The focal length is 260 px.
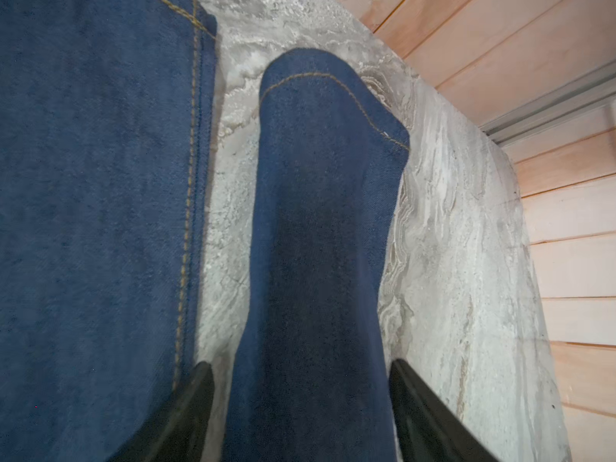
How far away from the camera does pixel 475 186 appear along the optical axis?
30.0cm

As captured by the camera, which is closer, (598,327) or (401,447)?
(401,447)

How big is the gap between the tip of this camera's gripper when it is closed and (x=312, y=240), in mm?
46

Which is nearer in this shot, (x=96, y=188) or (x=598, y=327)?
(x=96, y=188)

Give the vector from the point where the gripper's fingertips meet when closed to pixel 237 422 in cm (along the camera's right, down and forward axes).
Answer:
(-2.3, 2.0, 0.4)

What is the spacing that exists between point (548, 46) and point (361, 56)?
10.21 inches

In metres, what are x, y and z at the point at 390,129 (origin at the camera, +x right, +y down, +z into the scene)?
(0.053, -0.062, 0.167)

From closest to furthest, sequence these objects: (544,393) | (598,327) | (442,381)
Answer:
(442,381) < (544,393) < (598,327)

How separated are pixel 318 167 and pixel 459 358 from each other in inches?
7.74

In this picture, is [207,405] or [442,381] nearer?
[207,405]

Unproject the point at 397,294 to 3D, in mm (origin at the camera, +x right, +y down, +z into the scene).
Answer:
(62, 42, 183)

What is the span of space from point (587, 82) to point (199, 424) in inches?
20.30

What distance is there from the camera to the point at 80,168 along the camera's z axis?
9.3 cm

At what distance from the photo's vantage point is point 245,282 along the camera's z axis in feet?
0.403

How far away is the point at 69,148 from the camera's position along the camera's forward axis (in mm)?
92

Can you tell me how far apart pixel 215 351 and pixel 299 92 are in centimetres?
10.9

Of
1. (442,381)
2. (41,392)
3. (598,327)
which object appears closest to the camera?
(41,392)

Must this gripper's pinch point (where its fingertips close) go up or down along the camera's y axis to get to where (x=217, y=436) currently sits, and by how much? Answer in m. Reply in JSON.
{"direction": "down", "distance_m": 0.028}

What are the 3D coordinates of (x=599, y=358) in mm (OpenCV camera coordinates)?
(331, 136, 307)

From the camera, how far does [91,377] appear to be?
0.278 ft

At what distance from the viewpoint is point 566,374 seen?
12.80 inches

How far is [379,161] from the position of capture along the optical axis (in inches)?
6.53

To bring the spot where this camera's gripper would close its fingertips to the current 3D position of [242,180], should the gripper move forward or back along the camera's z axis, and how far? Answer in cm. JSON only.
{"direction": "forward", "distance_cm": 3.8}

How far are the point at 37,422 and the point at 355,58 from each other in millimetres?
266

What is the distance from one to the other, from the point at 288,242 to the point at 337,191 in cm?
2.9

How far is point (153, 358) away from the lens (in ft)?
0.313

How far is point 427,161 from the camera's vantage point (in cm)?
24.7
